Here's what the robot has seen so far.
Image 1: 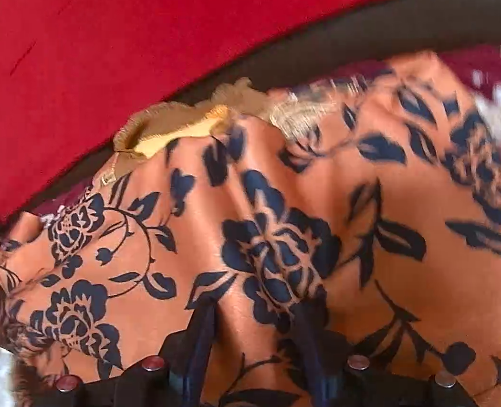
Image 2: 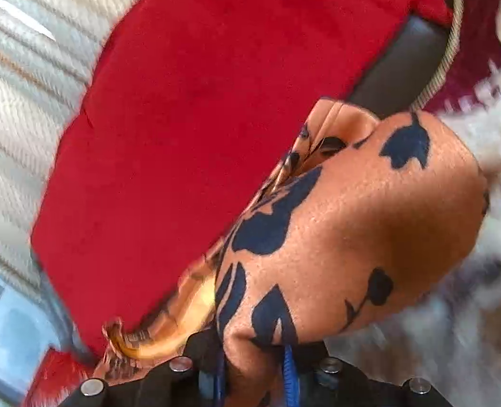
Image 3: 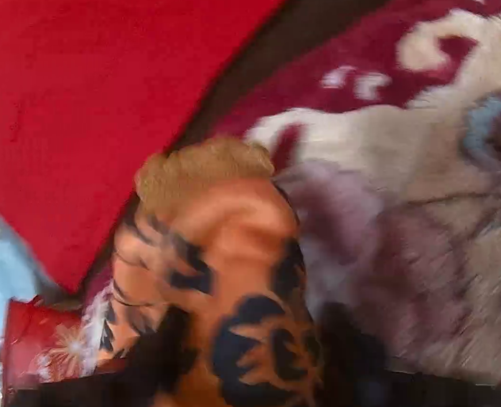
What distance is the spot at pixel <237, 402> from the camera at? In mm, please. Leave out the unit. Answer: 68
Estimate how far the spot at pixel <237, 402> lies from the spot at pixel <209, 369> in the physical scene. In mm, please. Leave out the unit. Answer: 13
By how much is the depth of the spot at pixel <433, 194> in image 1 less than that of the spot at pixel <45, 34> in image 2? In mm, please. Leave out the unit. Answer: 471
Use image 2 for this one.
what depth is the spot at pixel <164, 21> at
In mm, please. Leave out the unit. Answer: 475
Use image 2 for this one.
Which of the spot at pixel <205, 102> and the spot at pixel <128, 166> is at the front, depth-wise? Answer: spot at pixel <205, 102>
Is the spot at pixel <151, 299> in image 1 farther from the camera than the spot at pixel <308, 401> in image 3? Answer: Yep
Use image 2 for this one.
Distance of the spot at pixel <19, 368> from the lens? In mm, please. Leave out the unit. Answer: 861
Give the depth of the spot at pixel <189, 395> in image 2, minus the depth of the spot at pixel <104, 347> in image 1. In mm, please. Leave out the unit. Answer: -59
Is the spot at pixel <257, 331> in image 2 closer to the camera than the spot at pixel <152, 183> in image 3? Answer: Yep
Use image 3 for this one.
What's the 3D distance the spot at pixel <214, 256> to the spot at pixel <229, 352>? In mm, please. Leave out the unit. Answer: 29
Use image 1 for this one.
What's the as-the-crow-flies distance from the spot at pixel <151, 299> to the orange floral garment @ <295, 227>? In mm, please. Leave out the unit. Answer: 79
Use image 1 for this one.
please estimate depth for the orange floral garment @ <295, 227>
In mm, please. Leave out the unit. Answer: 138
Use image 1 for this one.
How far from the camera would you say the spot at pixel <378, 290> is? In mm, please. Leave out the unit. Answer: 124
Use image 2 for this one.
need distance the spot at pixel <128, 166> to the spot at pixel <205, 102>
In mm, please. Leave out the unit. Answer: 222
